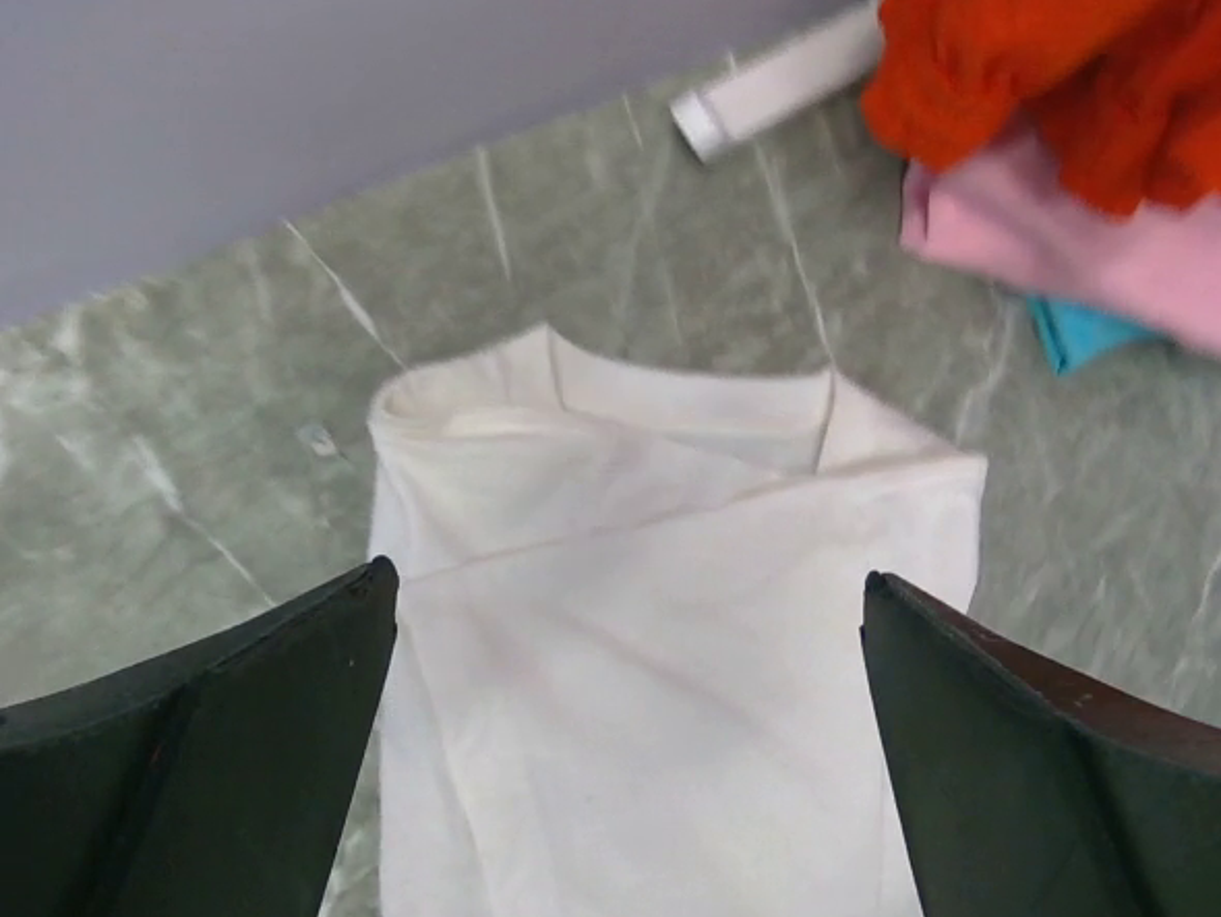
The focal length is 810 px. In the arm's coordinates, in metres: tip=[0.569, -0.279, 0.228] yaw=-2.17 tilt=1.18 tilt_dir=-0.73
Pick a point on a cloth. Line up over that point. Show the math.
Cloth: at (636, 789)
Going straight down, the gripper lands at: (492, 658)
Offset right in the picture ≈ 0.064 m
Offset up in the picture ≈ -0.051 m
Picture right, in the arm's axes = (cos(yaw), sin(yaw)) = (cos(-2.17), sin(-2.17)) = (-0.564, -0.826)
Picture up, in the arm's axes = (-sin(yaw), cos(yaw)) = (0.826, -0.564)
Move = offset right × picture right + offset up × picture up = 0.064 × (-0.564, -0.826) + (-0.051) × (0.826, -0.564) = (-0.078, -0.024) m
Target = tip + move = (0.569, -0.279) + (-0.078, -0.024) = (0.491, -0.303) m
Length of the move = √((-0.078)² + (-0.024)²) = 0.082 m
Lined up before moving (within 0.02 m)? 0.082 ≥ 0.02, so no
